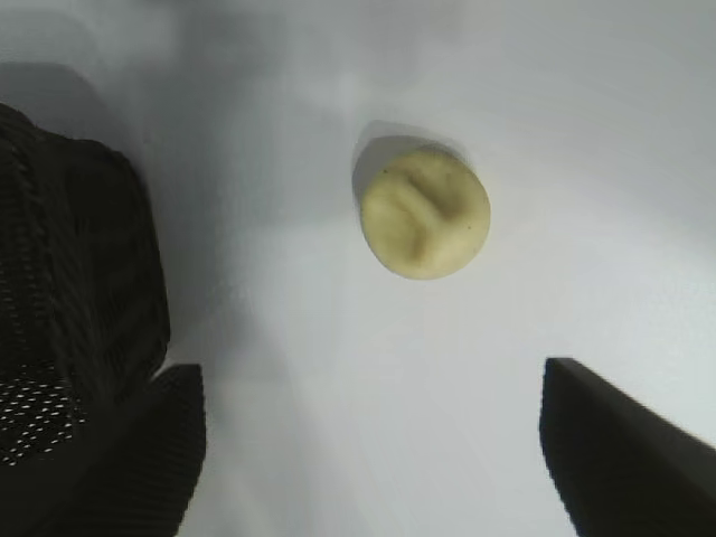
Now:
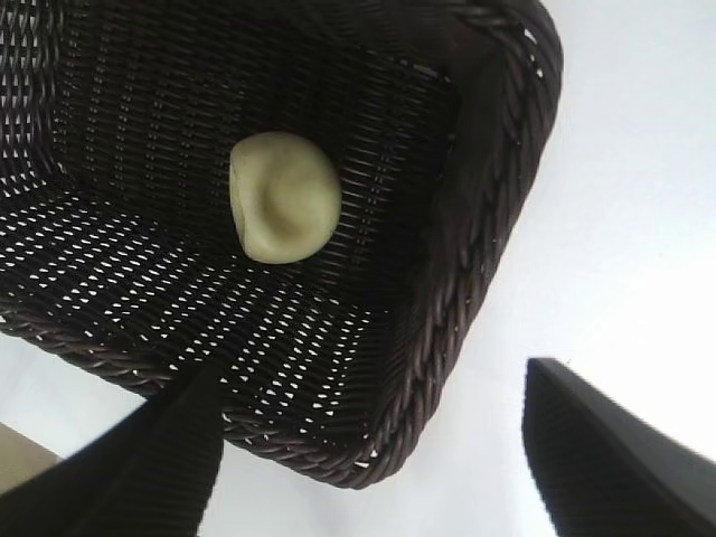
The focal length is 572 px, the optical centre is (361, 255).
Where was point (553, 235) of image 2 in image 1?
[228, 247]
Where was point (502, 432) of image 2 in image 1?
[283, 434]
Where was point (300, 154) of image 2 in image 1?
out of view
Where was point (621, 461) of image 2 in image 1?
on the gripper
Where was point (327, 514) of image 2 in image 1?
out of view
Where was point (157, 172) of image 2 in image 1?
out of view
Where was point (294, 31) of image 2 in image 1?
out of view
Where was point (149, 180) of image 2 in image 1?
out of view
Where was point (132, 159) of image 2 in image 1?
out of view
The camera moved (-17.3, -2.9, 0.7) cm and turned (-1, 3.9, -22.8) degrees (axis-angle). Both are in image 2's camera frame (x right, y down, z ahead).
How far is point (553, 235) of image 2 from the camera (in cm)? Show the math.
Match in image 1: (228, 247)
Lens distortion: small
Corrected for the turn = (228, 247) rotated by (1, -3.9, 22.8) degrees = (203, 177)
Parallax in x = 203 - 553 = -350 px
Pixels from centre = 203 - 361 = -158 px
Depth = (focal length · move right - pixels from centre · move ahead) / parallax = (572 · (-17.3) - (-158) · 0.7) / (-350) = (-9895.6 - (-110.6)) / (-350) = -9785 / (-350) = 28.0 cm
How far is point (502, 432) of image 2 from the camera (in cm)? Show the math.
Match in image 1: (283, 434)
Lens distortion: small
Corrected for the turn = (283, 434) rotated by (1, -3.9, 22.8) degrees = (182, 374)
Parallax in x = 182 - 502 = -320 px
Pixels from centre = 182 - 361 = -179 px
Depth = (focal length · move right - pixels from centre · move ahead) / parallax = (572 · (-17.3) - (-179) · 0.7) / (-320) = (-9895.6 - (-125.3)) / (-320) = -9770.3 / (-320) = 30.5 cm
